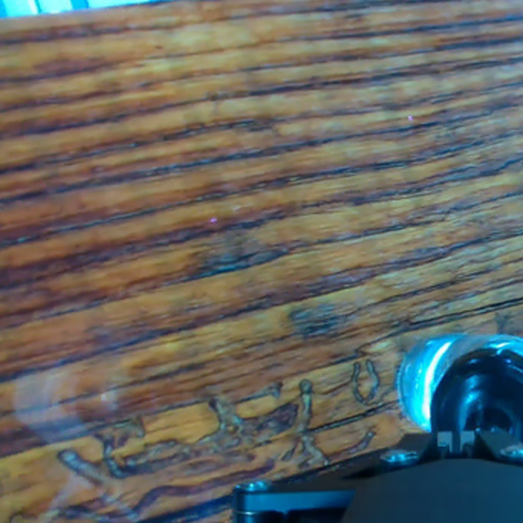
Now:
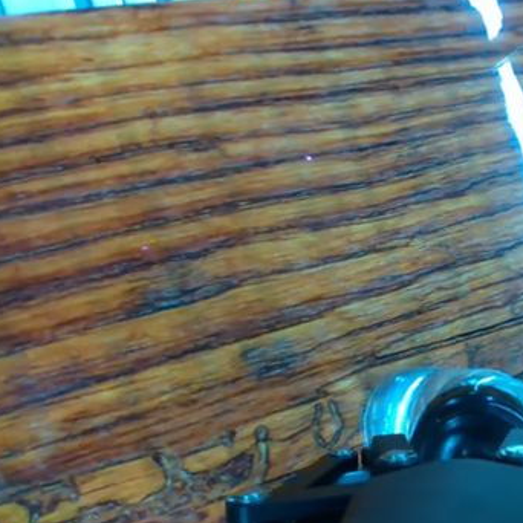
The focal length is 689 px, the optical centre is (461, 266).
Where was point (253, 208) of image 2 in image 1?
[302, 183]
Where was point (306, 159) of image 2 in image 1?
[351, 139]
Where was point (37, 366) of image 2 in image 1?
[112, 318]
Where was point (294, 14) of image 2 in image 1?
[343, 4]
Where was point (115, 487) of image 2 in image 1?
[176, 427]
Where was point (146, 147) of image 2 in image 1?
[208, 127]
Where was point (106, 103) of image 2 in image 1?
[174, 86]
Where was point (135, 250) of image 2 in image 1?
[197, 219]
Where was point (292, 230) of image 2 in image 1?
[337, 204]
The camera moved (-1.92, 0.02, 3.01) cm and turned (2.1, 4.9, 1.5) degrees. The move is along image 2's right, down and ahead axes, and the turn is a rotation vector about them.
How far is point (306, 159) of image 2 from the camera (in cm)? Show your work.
Match in image 1: (351, 139)
Lens distortion: small
Without the rotation = (351, 139) rotated by (-2.1, -4.9, -1.5) degrees = (287, 167)
Parallax in x = 287 − 306 = -19 px
Pixels from centre = 287 − 461 = -174 px
Depth = (focal length × move right − pixels from centre × move ahead) / parallax = (689 × (-1.92) − (-174) × 3.01) / (-19) = (-1322.88 − (-523.74)) / (-19) = -799.14 / (-19) = 42.1 cm
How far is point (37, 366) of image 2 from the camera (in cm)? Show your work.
Match in image 1: (112, 318)
Lens distortion: small
Without the rotation = (112, 318) rotated by (-2.1, -4.9, -1.5) degrees = (35, 357)
Parallax in y = 357 − 366 = -9 px, too small to triangulate
Depth ≈ 33.0 cm
